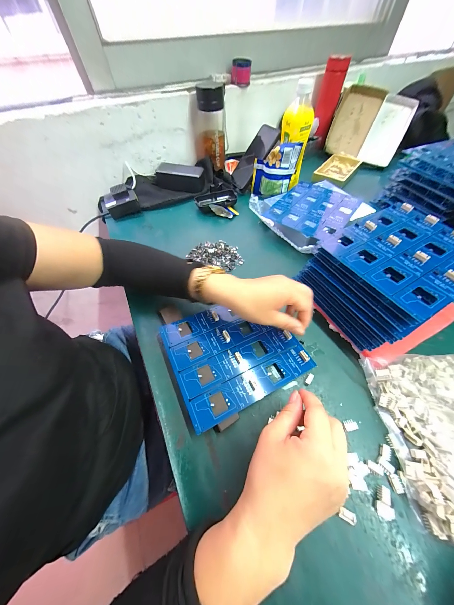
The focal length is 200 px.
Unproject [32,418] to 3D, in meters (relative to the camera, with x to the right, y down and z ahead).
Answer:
(-0.155, 0.093, 0.161)

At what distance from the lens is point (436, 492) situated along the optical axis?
204mm

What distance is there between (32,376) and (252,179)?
61.9 centimetres

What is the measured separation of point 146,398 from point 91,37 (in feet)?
2.563

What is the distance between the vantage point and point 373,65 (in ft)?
2.304

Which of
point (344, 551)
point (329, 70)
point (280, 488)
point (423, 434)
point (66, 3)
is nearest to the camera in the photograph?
point (280, 488)

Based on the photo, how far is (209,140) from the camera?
58.7cm

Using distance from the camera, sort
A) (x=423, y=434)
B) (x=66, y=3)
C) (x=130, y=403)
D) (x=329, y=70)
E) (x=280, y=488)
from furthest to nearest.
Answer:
1. (x=329, y=70)
2. (x=66, y=3)
3. (x=130, y=403)
4. (x=423, y=434)
5. (x=280, y=488)

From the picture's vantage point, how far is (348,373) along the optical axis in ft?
0.969

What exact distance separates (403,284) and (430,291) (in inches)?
1.13

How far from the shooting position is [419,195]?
18.72 inches

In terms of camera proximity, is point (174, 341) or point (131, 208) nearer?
point (174, 341)

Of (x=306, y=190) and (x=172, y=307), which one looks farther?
(x=306, y=190)

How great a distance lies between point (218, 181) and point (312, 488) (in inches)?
26.64

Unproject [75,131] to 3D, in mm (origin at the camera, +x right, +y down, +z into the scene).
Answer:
(-374, -423, 499)

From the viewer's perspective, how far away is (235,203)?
0.554 m

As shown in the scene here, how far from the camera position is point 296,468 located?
0.158m

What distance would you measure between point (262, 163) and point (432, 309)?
490 millimetres

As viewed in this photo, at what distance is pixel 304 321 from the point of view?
0.894 feet

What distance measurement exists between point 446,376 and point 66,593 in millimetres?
621

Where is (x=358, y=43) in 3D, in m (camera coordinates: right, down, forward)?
(0.427, -0.844, 0.656)

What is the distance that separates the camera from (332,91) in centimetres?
61.6

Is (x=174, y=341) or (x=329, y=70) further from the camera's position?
(x=329, y=70)
